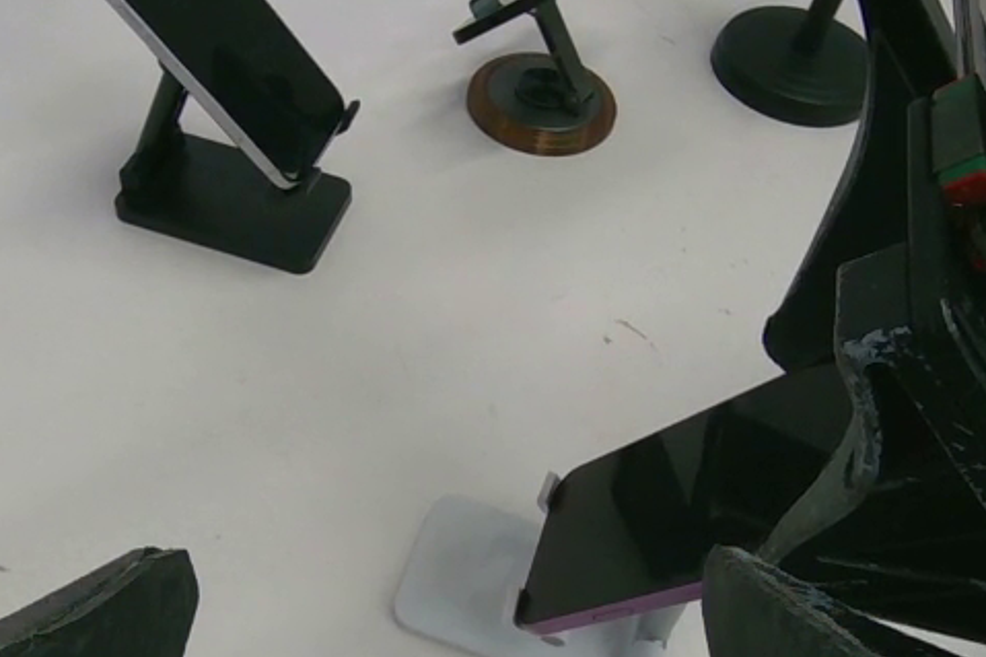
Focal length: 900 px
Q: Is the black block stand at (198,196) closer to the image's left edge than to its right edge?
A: Yes
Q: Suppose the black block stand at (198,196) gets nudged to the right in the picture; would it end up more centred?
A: Yes
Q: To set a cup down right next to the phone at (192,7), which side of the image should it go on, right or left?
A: Left
